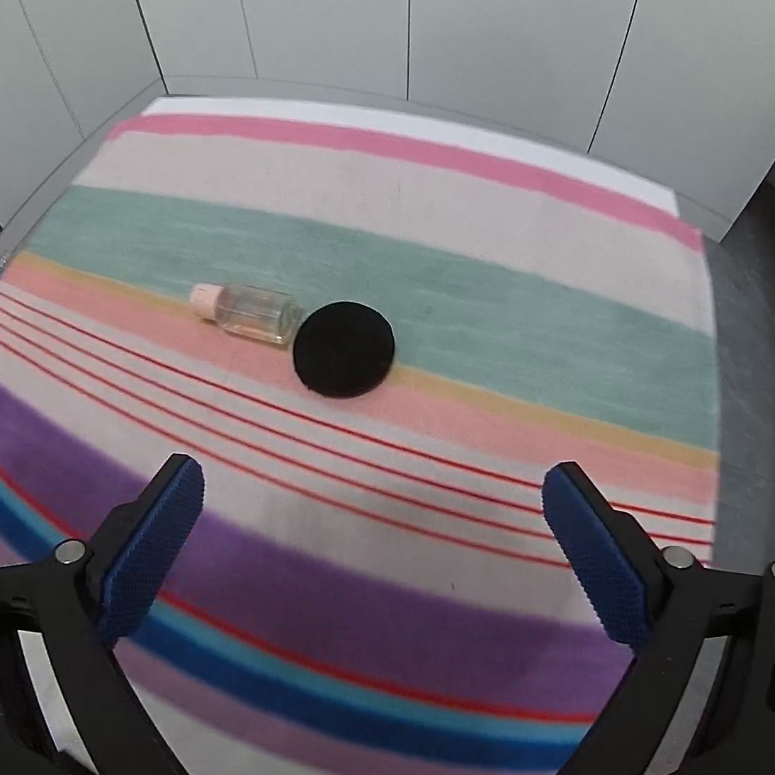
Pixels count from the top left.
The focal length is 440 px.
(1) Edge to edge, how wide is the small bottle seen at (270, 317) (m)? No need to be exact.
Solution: Around 0.03 m.
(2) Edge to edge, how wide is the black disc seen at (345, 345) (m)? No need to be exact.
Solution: Around 0.05 m.
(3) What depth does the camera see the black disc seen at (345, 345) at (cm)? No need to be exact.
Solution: Around 23 cm.
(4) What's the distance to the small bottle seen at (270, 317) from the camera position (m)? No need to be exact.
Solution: Around 0.24 m.
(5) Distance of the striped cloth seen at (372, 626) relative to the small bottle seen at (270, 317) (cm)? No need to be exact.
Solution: Around 17 cm.
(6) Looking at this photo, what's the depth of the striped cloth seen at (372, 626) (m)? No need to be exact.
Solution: Around 0.17 m.
